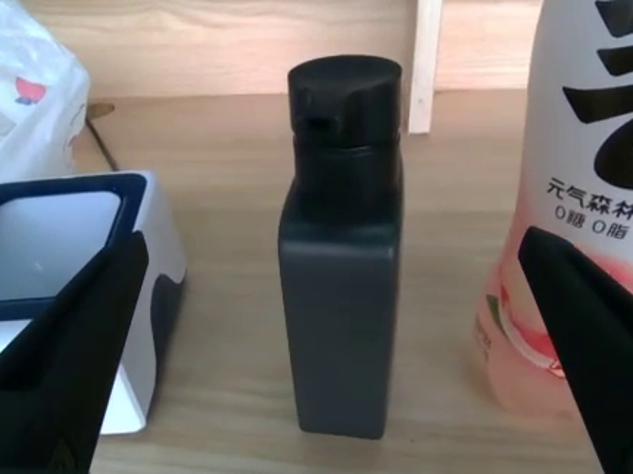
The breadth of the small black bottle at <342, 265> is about 3 centimetres.
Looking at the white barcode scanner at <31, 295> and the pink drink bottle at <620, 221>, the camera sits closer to the pink drink bottle.
